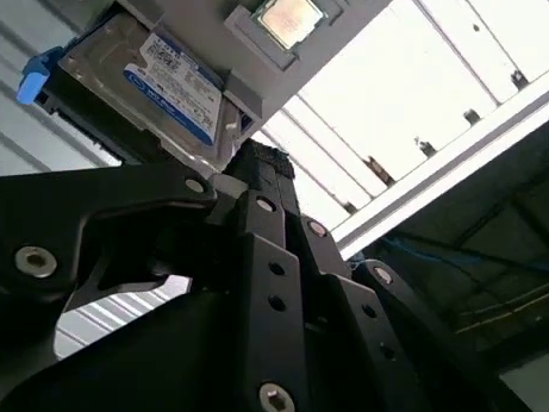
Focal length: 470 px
1. Please compute the straight-line distance between the spot at (269,118) and the disk seen at (168,81). (Unit: centimeters) Roughly is fine.
About 12cm.
2. How much depth separates the spot at (1,275) from the disk seen at (168,81) in centimeters? Roughly is fine.
It's 19cm deeper.
3. Of the spot at (269,118) and the spot at (532,254), which is a longer way from the camera?
My answer is the spot at (532,254).
4. From the camera, how far is the spot at (412,22) in centimeters? Roughly is fine.
Somewhere near 34cm.
5. What is the depth value of the spot at (163,278) in centimeters? Roughly is fine.
It's roughly 11cm from the lens.
6. Which is nearest the camera out of the spot at (438,347) and the spot at (210,339)?
The spot at (210,339), I think.
